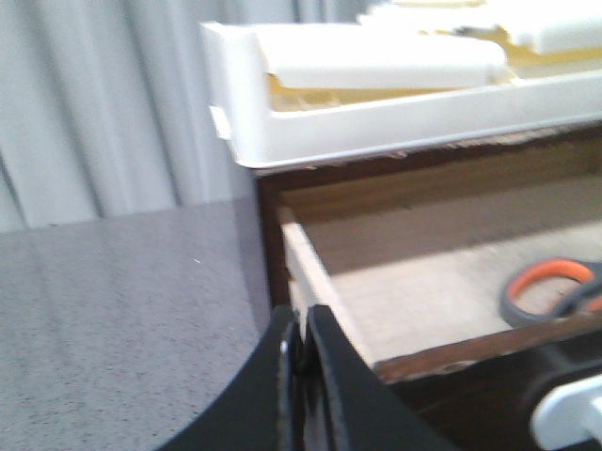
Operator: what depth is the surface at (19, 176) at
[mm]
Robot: Somewhere near 688 mm.
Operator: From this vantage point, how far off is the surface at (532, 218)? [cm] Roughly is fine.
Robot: 36 cm or so.
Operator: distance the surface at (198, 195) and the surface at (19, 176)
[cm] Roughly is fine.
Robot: I get 26 cm.
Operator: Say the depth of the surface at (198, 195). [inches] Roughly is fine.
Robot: Looks like 30 in.
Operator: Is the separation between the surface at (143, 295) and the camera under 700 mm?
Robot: yes
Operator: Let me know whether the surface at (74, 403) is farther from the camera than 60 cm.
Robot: no
